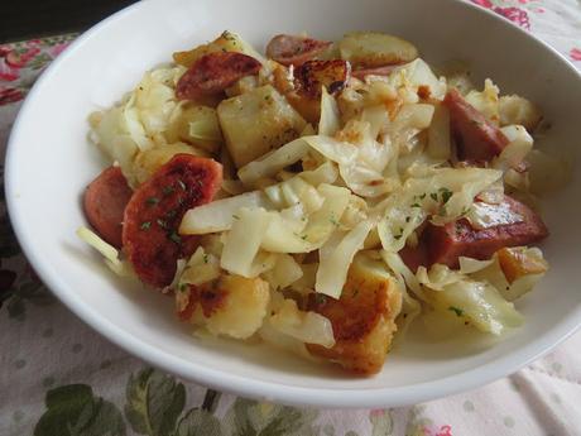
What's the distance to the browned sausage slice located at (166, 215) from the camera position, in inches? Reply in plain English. The camera is 12.5in from the browned sausage slice located at (166, 215).
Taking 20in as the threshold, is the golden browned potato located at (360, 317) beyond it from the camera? No.
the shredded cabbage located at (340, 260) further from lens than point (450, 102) No.
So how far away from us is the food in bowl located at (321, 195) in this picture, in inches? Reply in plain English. It's 12.5in away.
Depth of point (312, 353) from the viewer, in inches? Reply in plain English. Approximately 11.6in.
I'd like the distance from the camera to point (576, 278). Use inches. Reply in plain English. Somewhere near 12.3in.
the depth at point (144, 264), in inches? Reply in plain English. Around 12.3in.
